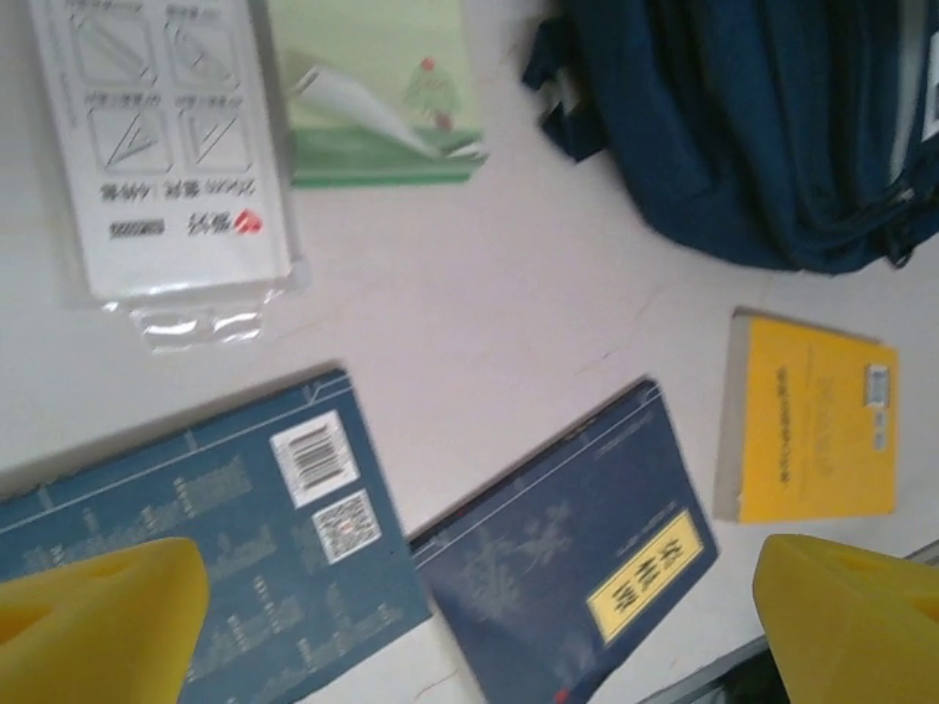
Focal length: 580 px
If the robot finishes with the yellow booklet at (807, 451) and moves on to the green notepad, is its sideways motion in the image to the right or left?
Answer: left
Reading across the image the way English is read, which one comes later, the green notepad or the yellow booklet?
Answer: the yellow booklet
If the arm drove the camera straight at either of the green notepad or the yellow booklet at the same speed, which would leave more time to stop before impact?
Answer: the yellow booklet
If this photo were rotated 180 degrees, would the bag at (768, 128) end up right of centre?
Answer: no
